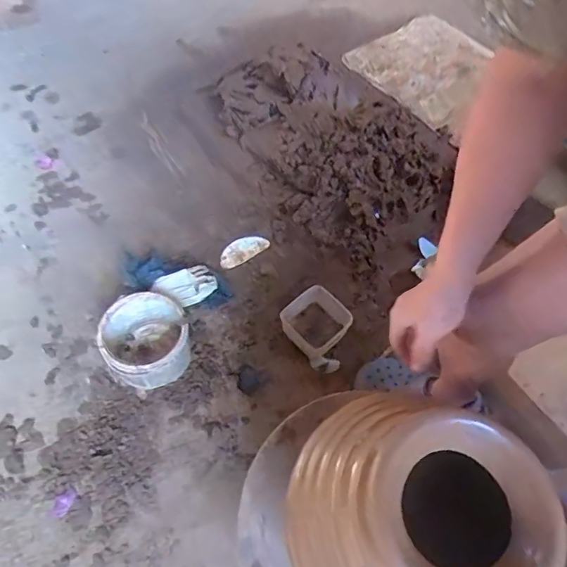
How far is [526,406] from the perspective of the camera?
94.7cm

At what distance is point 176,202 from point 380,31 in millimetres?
1481

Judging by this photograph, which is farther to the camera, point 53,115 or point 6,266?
point 53,115

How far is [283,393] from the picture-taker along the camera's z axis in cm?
105.2

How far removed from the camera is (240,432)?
0.991 m

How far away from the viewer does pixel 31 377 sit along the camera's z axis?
100.0cm

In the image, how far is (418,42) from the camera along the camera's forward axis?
1.723 meters

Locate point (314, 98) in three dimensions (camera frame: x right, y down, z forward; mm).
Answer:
(93, -551, 1353)

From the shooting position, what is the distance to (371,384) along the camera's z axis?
101.1cm

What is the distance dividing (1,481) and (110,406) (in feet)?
0.778

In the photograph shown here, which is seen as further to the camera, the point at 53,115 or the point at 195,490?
the point at 53,115

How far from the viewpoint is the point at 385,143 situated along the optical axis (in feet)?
4.025

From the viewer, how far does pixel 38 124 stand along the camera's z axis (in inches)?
56.42

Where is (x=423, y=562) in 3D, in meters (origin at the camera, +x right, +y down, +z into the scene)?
(0.123, 0.245, 0.398)

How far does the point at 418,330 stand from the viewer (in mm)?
578

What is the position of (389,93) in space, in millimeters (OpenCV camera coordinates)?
(364, -652, 1560)

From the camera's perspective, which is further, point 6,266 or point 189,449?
point 6,266

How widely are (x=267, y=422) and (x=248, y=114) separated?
0.891 metres

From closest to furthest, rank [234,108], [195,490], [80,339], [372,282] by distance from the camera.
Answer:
1. [195,490]
2. [80,339]
3. [372,282]
4. [234,108]

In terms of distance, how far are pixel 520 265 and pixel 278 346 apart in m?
0.663

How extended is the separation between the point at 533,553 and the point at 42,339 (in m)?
1.053

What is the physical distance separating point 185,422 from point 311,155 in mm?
768

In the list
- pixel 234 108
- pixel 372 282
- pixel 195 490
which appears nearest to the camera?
pixel 195 490
